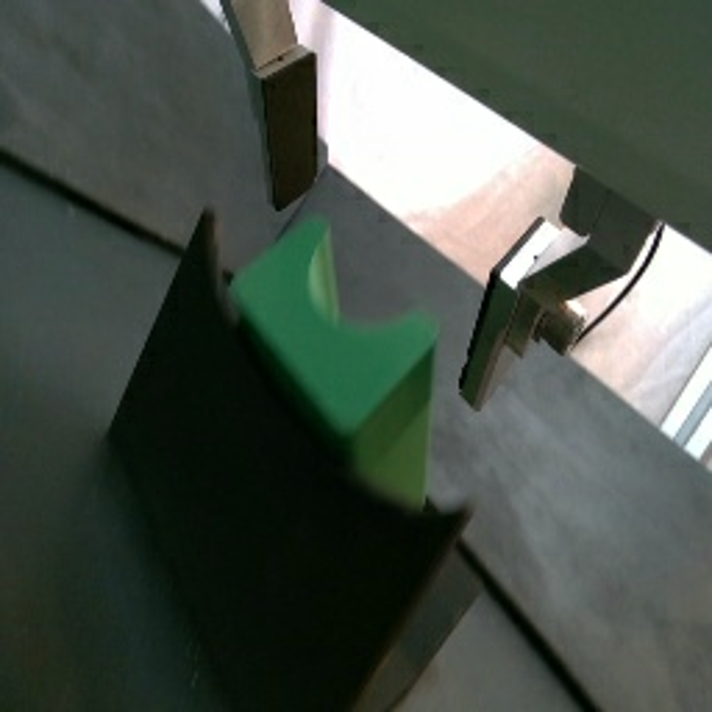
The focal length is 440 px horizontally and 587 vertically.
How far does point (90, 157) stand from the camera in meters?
0.33

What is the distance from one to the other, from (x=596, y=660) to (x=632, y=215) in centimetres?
27.2

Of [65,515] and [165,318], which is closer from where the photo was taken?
[65,515]

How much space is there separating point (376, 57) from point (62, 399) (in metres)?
0.69

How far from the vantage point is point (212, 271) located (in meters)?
0.15

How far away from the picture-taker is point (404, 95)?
678 mm

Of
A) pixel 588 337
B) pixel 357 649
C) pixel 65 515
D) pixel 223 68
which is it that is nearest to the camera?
pixel 357 649

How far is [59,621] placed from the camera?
10.6cm

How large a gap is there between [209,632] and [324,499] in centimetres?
5.0

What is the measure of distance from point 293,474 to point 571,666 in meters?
0.25

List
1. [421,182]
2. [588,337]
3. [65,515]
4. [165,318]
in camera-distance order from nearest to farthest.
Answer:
[65,515], [165,318], [588,337], [421,182]

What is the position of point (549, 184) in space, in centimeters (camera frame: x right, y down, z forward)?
(24.9, -16.1, 53.4)

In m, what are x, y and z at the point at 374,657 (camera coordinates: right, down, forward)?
(0.006, 0.053, 0.102)

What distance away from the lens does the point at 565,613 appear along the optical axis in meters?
0.29

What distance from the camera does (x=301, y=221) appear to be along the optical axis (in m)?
0.53

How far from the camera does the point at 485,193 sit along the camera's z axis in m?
0.57

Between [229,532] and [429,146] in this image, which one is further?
[429,146]

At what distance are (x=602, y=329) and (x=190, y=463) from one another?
498 mm

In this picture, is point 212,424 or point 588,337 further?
point 588,337

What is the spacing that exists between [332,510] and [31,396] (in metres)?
0.12

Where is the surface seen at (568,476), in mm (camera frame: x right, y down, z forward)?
(176, 70, 344)

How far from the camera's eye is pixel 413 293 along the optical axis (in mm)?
461

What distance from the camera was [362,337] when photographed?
0.400ft
